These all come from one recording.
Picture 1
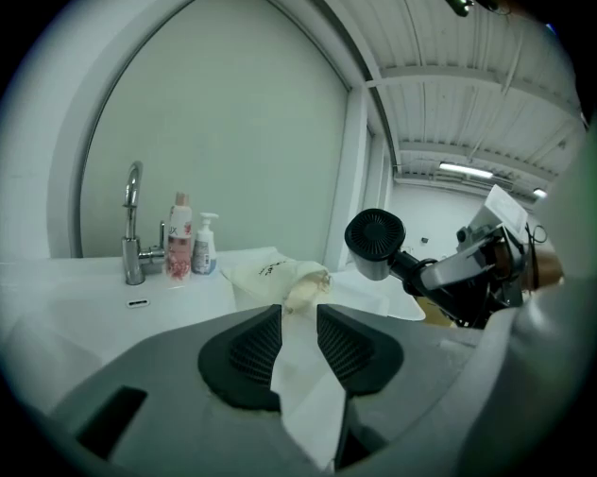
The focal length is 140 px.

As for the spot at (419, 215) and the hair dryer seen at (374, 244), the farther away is the spot at (419, 215).
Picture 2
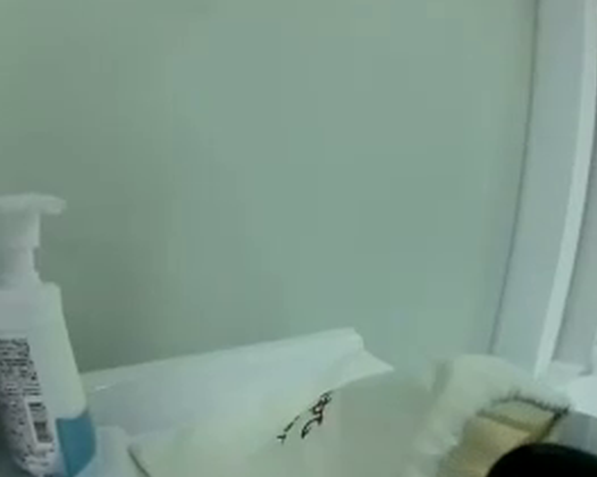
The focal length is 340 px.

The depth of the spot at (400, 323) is 696 mm.
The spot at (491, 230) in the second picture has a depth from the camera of 900 mm.
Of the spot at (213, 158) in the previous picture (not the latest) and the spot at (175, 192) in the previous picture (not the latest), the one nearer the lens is the spot at (175, 192) in the previous picture (not the latest).
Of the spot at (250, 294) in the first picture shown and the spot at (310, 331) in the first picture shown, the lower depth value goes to the spot at (310, 331) in the first picture shown.
